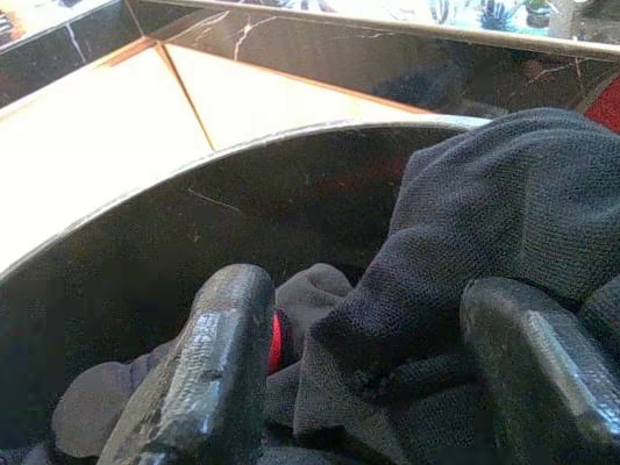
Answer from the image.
Out of the spot at 539,138 and the spot at 233,430, closest to the camera is the spot at 233,430.
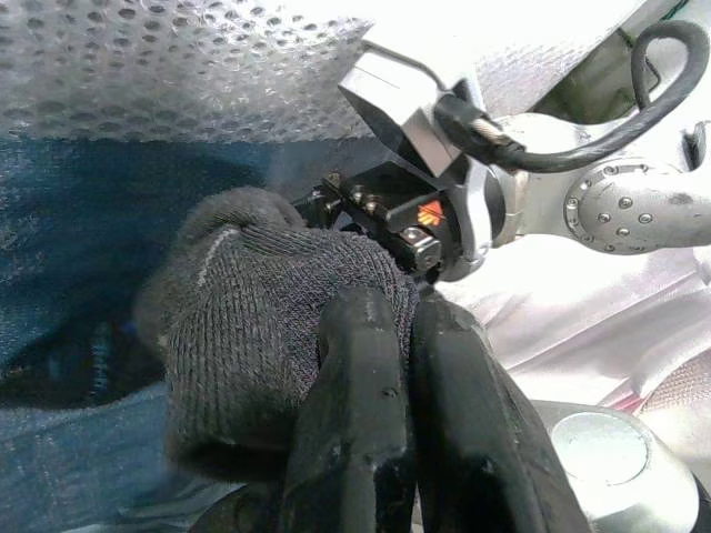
Out of the spot at 467,99 and the spot at 553,138, closest to the camera is the spot at 467,99.
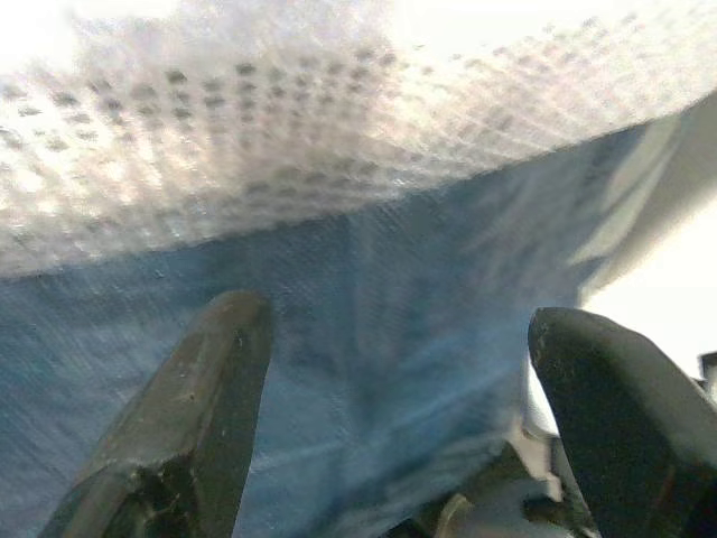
Out of the spot at 142,306 and the spot at 254,413, closest to the camera is the spot at 254,413.
